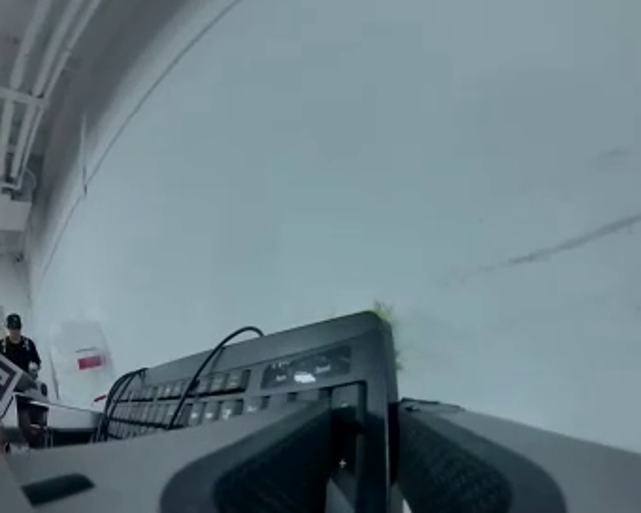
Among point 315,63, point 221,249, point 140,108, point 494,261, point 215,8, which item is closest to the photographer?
point 494,261

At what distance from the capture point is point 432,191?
48.1 centimetres

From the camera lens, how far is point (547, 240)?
14.70 inches

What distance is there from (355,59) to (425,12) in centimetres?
18.9

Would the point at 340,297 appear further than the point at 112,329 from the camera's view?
No

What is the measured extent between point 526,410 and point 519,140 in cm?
47.4

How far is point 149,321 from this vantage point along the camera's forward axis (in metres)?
1.05

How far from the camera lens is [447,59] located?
0.46 meters

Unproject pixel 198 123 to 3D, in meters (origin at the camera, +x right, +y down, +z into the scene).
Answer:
(-0.413, -0.438, 0.884)

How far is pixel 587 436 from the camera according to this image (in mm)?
312

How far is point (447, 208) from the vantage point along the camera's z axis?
0.47 meters

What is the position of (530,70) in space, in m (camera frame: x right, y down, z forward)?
(0.368, -0.343, 0.375)

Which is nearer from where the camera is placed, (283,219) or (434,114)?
(434,114)

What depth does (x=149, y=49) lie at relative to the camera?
1.23 metres

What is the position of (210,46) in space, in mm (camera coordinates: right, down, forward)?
(-425, -763, 893)

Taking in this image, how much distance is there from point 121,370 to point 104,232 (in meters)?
0.71

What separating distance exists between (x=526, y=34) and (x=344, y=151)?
1.450ft

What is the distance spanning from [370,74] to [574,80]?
40.6 centimetres

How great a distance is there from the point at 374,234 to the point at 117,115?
1686 millimetres

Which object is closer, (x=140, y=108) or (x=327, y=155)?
(x=327, y=155)

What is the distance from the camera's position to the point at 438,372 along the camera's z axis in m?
0.47

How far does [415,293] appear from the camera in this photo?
0.50 meters

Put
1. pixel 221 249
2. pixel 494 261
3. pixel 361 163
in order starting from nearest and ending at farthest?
pixel 494 261 → pixel 361 163 → pixel 221 249
